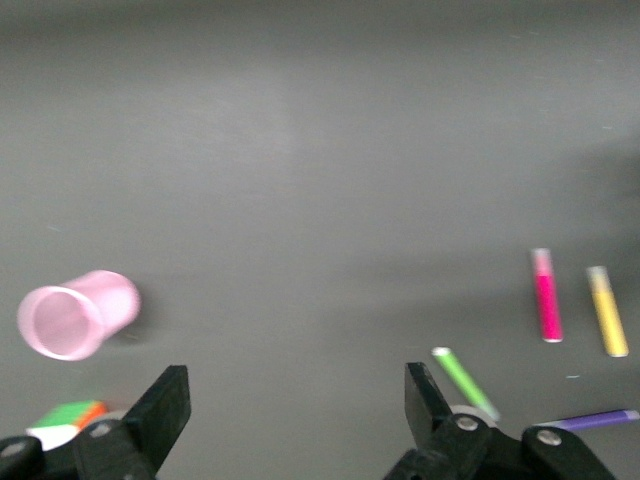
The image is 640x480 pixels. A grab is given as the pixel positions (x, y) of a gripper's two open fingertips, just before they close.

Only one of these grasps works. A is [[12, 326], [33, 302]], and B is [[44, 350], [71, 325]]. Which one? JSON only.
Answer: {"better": "B", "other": "finger_hits_object"}

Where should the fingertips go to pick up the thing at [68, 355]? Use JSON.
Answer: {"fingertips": [[90, 313], [131, 335]]}

